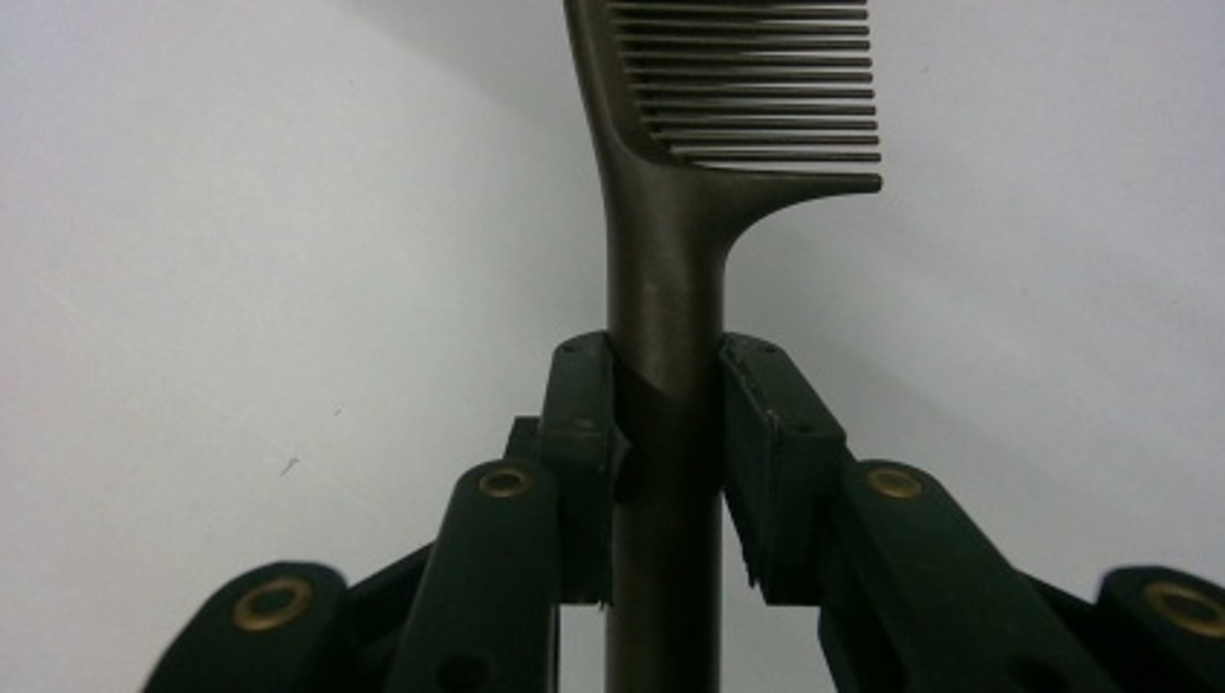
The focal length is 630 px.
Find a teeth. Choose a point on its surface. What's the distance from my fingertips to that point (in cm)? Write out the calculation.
Where the fingertips would meet: at (660, 382), depth ≈ 11.2 cm
Teeth: at (746, 70), depth ≈ 8.2 cm
Ahead = object depth − fingertip depth = 8.2 − 11.2 = -3.0 cm
Right of the fingertips ≈ 0.9 cm
Down from the fingertips ≈ -4.2 cm
Straight-line distance = √(ahead² + right² + down²) = √((-3.0)² + 0.9² + (-4.2)²) = 5.2 cm
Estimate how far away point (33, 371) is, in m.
0.174
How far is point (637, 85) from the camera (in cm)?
8.0
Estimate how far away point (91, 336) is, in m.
0.175
